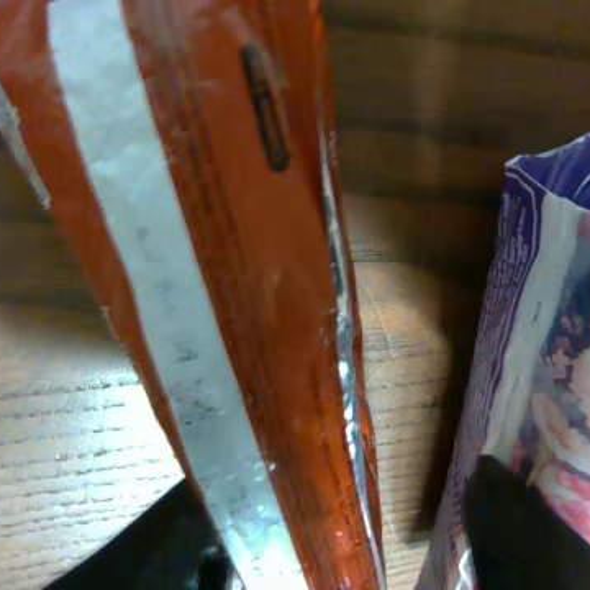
Which direction along each gripper axis, and how far, to get the fingertips on the red snack packet @ (158, 97) (centimeters)?
That's 1.8 centimeters left, 6.7 centimeters up and 1.5 centimeters back.
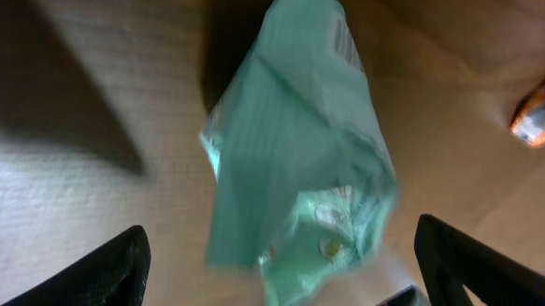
Which direction along each gripper axis, and how far, to get the fingertips on the packet @ (292, 138) (centimeters)?
That's 0.5 centimeters right, 3.9 centimeters up and 0.3 centimeters back.
